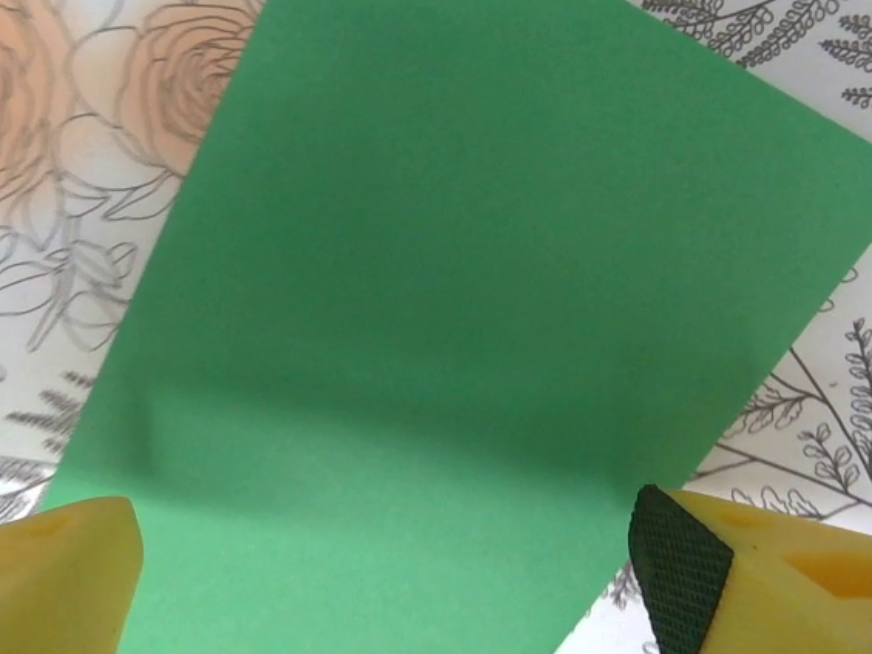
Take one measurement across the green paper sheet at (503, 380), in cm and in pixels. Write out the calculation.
True size ≈ 9.6 cm
Edge pixels: (166, 228), (692, 466)
Apparent size = sqrt((692 - 166)^2 + (466 - 228)^2) = 577 px
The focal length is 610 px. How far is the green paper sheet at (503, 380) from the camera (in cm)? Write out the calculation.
Distance = focal length * true size / apparent size = 610 * 9.6 / 577 = 10.1 cm
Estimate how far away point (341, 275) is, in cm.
9.5
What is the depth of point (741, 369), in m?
0.10
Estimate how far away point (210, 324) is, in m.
0.10
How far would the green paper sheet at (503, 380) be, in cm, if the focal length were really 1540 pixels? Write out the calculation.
Distance = focal length * true size / apparent size = 1540 * 9.6 / 577 = 25.6 cm
